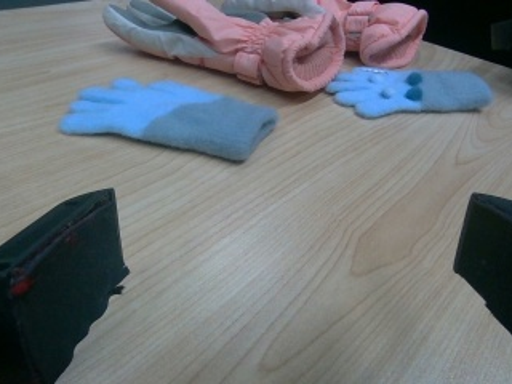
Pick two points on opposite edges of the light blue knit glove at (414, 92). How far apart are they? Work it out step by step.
True span ≈ 13.1 cm
Edge pixels: (332, 92), (490, 92)
Span in pixels = 490 - 332 = 158 px
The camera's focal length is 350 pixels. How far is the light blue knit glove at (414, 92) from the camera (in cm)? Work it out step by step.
Depth = focal length * true span / span in pixels = 350 * 13.1 / 158 = 29.0 cm
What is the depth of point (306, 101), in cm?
27.8
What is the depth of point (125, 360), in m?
0.118
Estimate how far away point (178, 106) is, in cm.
23.0
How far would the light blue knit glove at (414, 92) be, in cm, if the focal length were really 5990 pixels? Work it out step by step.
Depth = focal length * true span / span in pixels = 5990 * 13.1 / 158 = 496.6 cm
